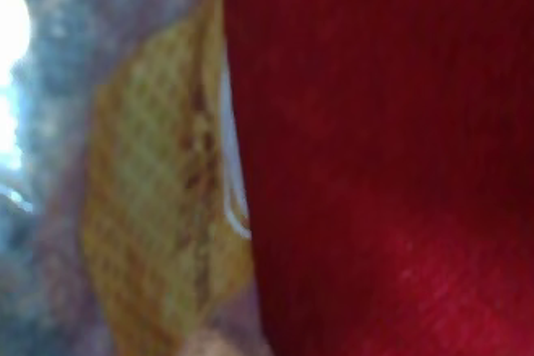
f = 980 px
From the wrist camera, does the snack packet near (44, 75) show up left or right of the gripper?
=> Confirmed: left.
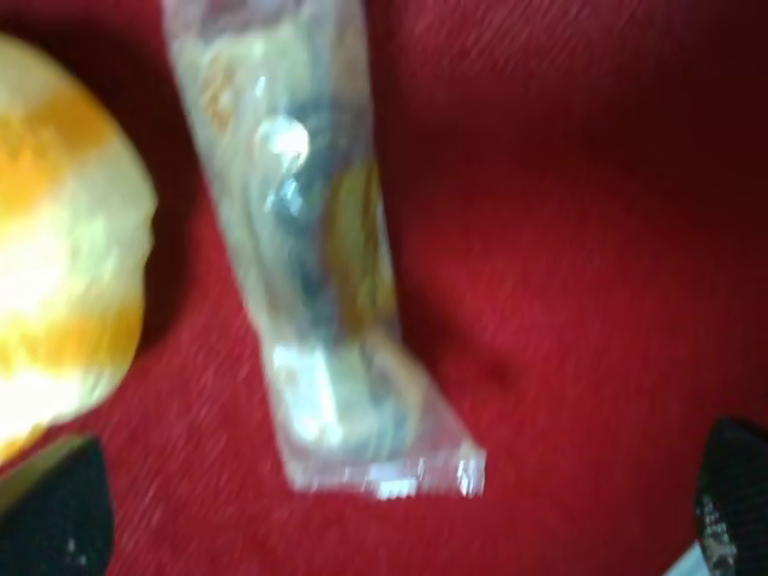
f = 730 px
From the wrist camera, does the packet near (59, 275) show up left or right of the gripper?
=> Confirmed: left.
